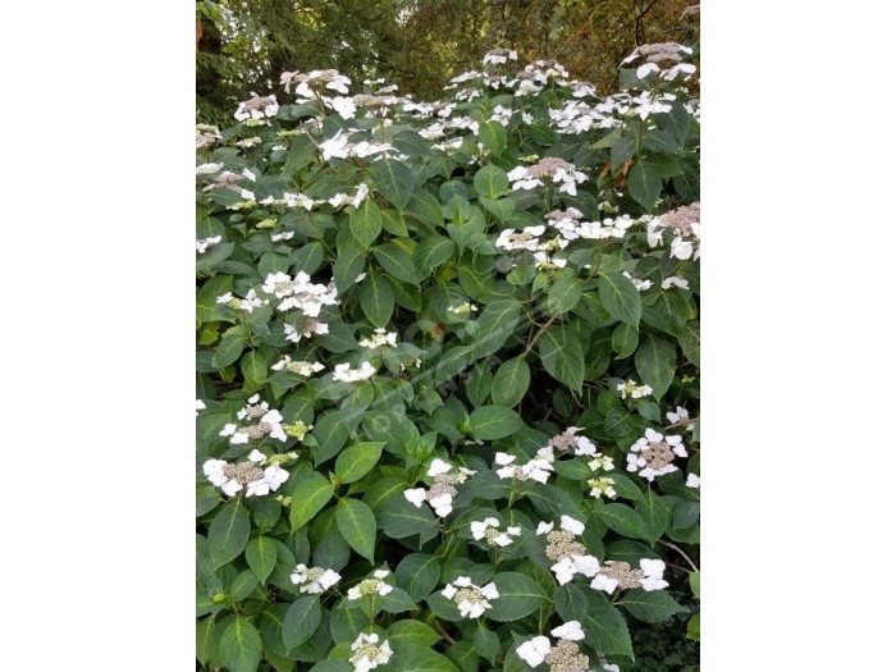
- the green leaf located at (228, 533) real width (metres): 0.06
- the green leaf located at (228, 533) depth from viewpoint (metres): 1.64
